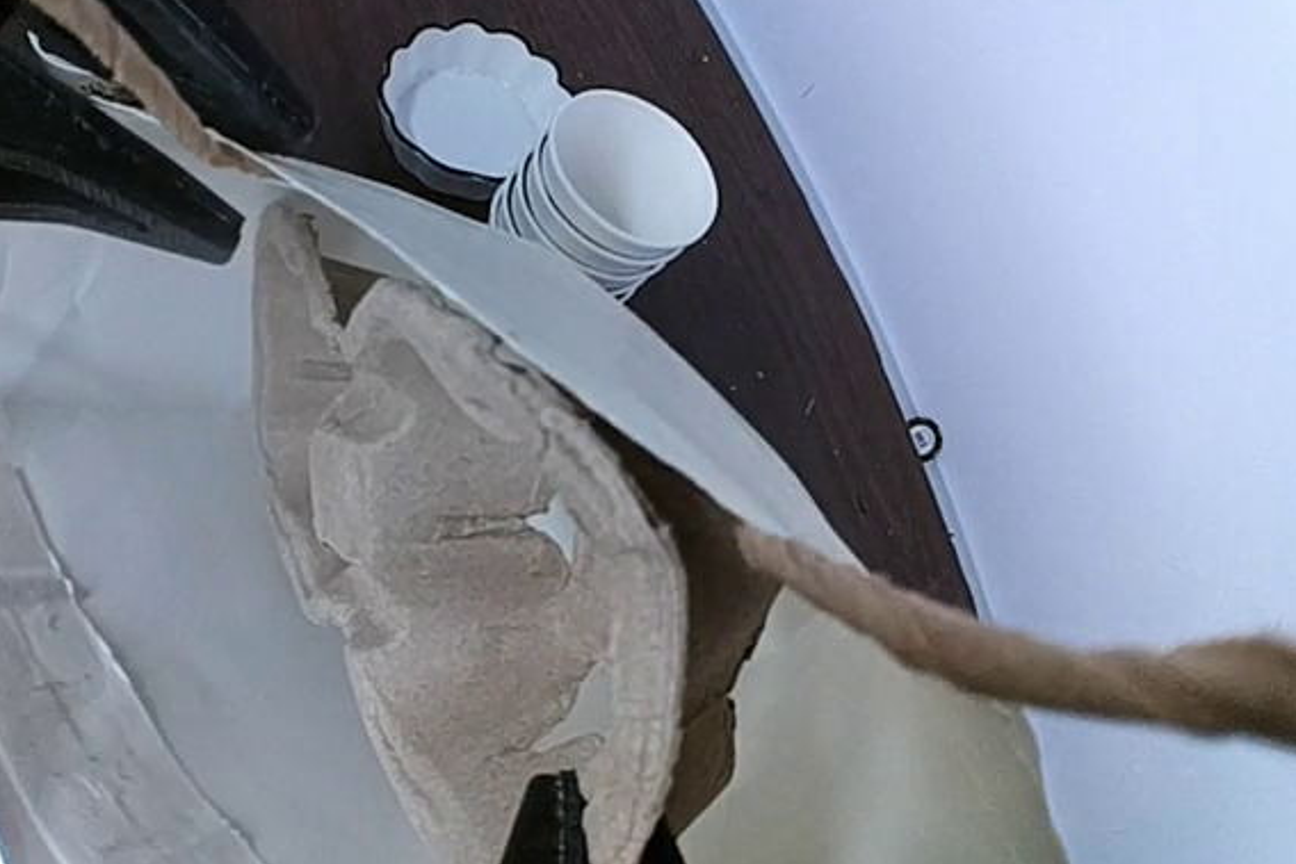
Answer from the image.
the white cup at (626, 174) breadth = 0.086 m
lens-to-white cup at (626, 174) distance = 0.363 m
